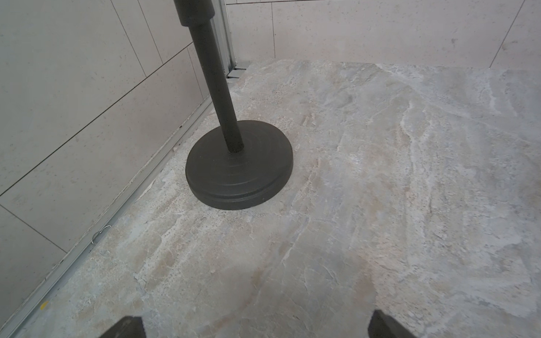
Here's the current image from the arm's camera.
1. Which sits further from the lens, the surface at (120, 269) or the surface at (179, 191)?
surface at (179, 191)
2. How much greater is the camera distance to the surface at (405, 29) than to the black round-based stand near (240, 166)? I need it in m. No need to be exact. Just the number.
0.12
3. which one is more distant the surface at (360, 67) or the surface at (375, 163)
surface at (360, 67)
4. Quick one: depth of the surface at (101, 162)? I need it in m. No need to be exact. Just the number.
0.27
5. Under 0.4m from the camera, the surface at (134, 235)? Reply YES or NO.
YES
